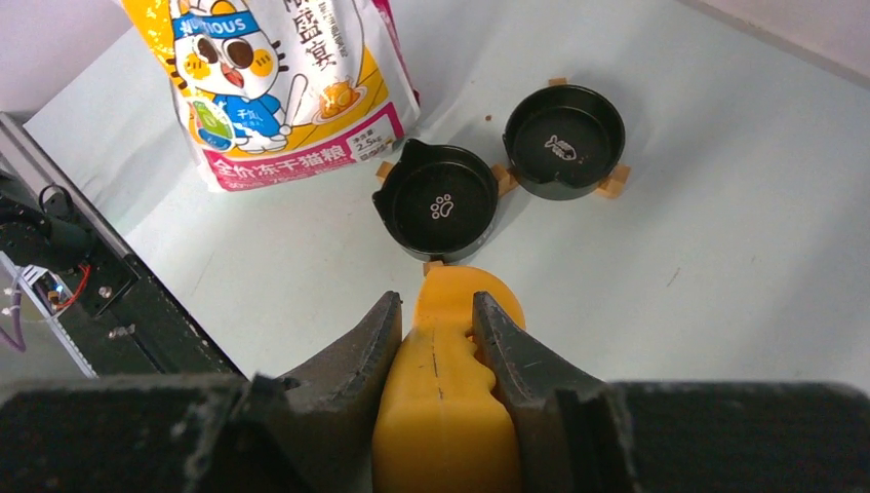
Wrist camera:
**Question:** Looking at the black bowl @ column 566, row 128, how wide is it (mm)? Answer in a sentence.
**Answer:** Measured across, the black bowl @ column 566, row 128 comes to 124 mm.

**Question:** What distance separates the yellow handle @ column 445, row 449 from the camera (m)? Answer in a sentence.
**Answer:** The camera is separated from the yellow handle @ column 445, row 449 by 0.064 m.

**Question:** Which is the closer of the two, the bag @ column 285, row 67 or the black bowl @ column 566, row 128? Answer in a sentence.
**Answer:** Of the two, the bag @ column 285, row 67 and the black bowl @ column 566, row 128, the one nearest the camera is the bag.

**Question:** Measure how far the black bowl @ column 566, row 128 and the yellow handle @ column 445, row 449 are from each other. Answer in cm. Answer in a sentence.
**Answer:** The straight-line distance between the black bowl @ column 566, row 128 and the yellow handle @ column 445, row 449 is 49.3 cm.

